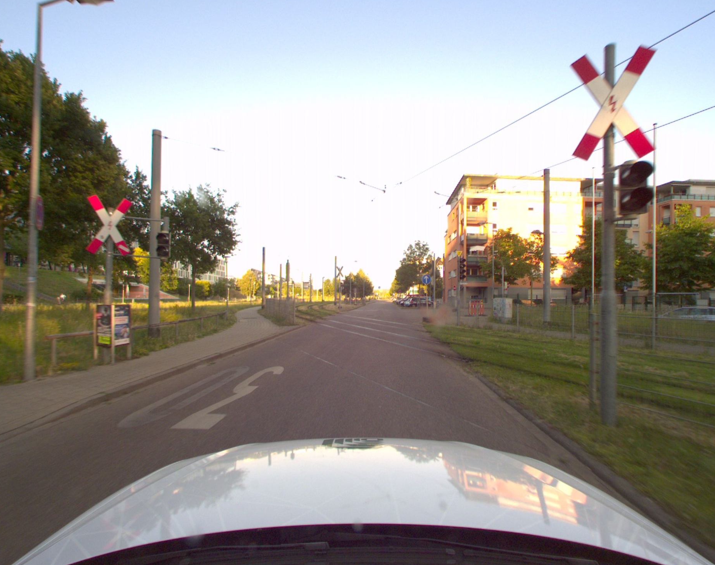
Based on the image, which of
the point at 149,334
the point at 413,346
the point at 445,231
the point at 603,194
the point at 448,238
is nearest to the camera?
the point at 603,194

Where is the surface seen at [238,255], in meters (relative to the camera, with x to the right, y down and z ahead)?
(-10.52, -2.34, 32.72)

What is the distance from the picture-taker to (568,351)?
9995mm

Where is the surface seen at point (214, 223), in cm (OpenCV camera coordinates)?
(-1175, -467, 3038)

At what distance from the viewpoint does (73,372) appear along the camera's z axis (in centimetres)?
692

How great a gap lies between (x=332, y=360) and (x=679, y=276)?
3160cm

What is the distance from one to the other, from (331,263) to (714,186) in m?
54.1

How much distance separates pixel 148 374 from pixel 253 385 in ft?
7.23

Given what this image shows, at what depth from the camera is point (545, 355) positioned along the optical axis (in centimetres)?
932

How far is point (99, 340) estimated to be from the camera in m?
10.1

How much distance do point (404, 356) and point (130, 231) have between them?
73.0 feet

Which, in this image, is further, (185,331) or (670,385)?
(185,331)

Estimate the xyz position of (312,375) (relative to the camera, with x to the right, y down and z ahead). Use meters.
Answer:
(-0.91, 1.82, 7.34)

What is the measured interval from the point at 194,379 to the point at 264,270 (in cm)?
3176

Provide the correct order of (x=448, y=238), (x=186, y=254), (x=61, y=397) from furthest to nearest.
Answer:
(x=448, y=238), (x=186, y=254), (x=61, y=397)

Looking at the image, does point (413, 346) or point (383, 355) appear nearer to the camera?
point (383, 355)

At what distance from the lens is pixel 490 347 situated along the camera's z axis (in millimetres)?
10820

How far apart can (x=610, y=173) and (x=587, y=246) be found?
2730cm

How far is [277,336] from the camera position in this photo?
14.4 metres

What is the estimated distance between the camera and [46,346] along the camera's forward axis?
9.02 meters

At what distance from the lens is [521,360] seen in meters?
8.56

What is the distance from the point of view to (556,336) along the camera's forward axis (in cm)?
1403

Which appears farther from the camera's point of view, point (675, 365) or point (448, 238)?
point (448, 238)
